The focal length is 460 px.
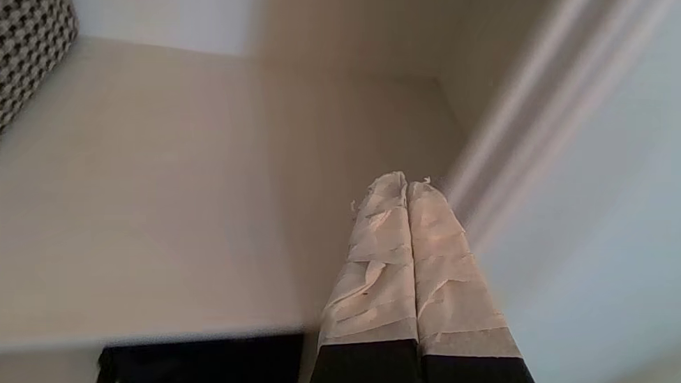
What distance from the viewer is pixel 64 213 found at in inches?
19.56

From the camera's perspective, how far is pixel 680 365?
0.530 m

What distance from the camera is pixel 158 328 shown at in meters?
0.425

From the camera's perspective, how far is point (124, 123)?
0.626 metres

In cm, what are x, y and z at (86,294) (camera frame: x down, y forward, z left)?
(9.7, 43.4, 24.0)

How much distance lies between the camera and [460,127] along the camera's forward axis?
0.847 m

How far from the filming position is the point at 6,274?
42.9cm

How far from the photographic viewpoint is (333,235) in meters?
0.574

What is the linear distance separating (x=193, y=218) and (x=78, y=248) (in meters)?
0.121

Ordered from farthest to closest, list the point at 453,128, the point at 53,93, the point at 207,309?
the point at 453,128 → the point at 53,93 → the point at 207,309

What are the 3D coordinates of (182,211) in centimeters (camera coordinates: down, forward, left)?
(2.3, 54.1, 18.5)

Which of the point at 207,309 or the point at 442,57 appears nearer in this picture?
the point at 207,309

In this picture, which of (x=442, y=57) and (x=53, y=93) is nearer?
(x=53, y=93)

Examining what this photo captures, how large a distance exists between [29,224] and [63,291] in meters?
0.095

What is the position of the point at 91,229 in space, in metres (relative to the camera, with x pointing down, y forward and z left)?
(0.040, 0.490, 0.264)

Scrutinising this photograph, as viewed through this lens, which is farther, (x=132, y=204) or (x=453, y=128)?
(x=453, y=128)

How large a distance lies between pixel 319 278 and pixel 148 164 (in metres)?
0.262

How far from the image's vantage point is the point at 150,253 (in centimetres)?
48.4

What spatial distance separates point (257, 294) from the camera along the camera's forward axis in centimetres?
47.9

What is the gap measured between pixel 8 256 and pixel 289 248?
0.907 ft

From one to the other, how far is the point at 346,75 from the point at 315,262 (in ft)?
1.478

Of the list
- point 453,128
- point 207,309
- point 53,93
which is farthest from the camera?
point 453,128

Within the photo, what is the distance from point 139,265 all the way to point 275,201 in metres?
0.184
